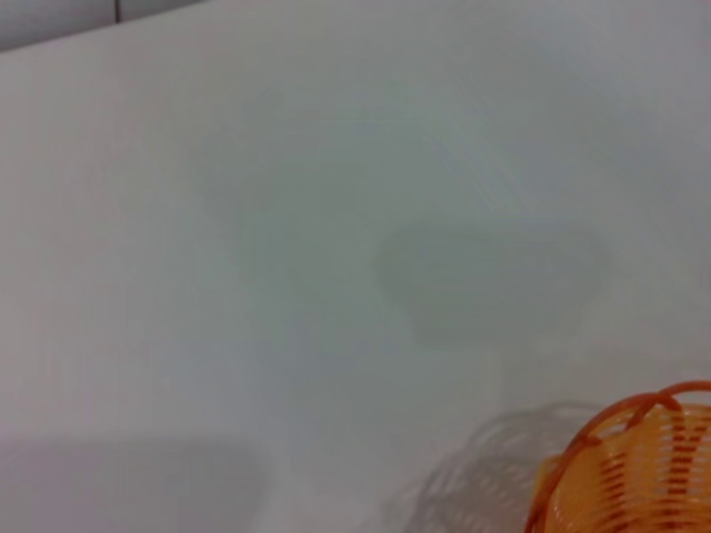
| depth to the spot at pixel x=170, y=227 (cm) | 28 |
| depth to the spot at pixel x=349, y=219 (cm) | 31 |
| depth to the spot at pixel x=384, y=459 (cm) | 25 |
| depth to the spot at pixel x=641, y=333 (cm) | 32 |
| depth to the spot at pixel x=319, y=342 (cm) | 27 |
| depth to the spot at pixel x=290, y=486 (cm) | 24 |
